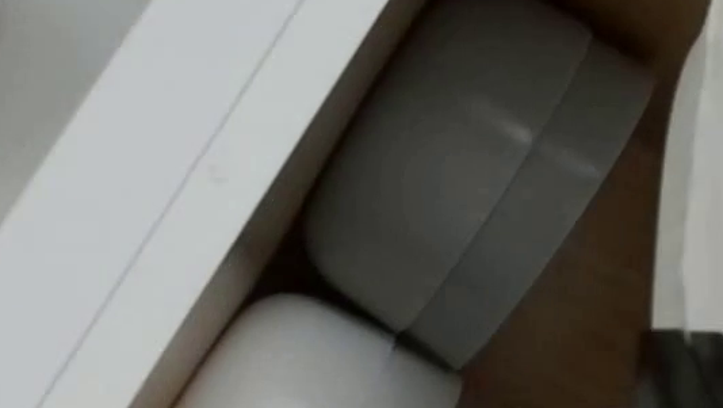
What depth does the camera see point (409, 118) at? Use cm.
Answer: ~41.2 cm
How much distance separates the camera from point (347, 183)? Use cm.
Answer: ~42.2 cm
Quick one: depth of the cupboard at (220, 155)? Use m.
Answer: ~0.265 m
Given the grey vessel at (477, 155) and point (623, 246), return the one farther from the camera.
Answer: Point (623, 246)
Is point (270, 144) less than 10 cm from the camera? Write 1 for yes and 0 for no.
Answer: 0
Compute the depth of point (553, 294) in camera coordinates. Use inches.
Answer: ~23.3 in
